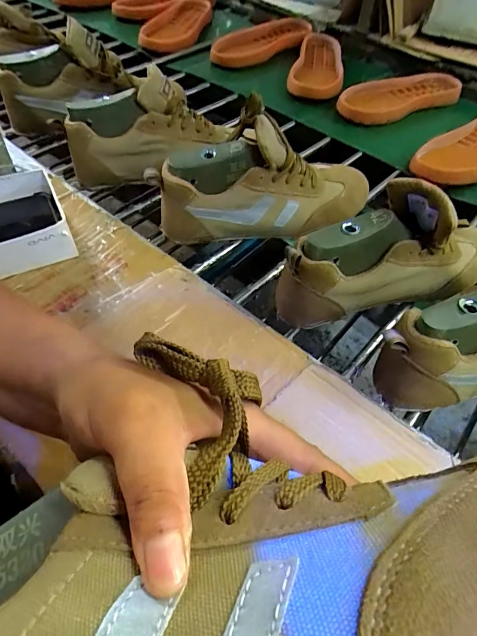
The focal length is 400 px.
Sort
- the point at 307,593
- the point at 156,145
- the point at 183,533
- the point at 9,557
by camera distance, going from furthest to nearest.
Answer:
the point at 156,145, the point at 9,557, the point at 183,533, the point at 307,593

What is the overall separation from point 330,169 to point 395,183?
0.169 meters

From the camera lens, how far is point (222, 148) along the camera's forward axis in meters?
0.460

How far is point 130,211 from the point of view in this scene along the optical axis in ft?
1.843

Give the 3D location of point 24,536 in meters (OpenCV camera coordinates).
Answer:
(-0.084, 0.086, 0.156)

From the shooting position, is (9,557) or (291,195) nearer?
(9,557)

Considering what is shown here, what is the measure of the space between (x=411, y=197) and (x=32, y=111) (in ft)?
1.866

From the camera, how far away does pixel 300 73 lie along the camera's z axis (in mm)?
829

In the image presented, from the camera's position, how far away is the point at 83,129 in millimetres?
508

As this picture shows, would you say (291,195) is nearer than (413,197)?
No

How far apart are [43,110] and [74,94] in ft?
0.181

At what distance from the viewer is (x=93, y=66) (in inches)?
24.69

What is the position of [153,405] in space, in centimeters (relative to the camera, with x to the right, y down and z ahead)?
(-3.3, 3.4, 15.4)

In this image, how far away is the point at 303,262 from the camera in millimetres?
379

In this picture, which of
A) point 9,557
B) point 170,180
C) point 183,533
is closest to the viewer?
point 183,533

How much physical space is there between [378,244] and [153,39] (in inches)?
30.62

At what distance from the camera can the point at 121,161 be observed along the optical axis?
0.540 meters

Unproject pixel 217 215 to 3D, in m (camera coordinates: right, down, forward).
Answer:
(-0.025, -0.123, 0.481)

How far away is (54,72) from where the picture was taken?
591mm

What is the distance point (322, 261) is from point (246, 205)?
14.8cm

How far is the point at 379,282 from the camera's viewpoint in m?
0.403

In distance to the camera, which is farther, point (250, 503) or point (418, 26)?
point (418, 26)
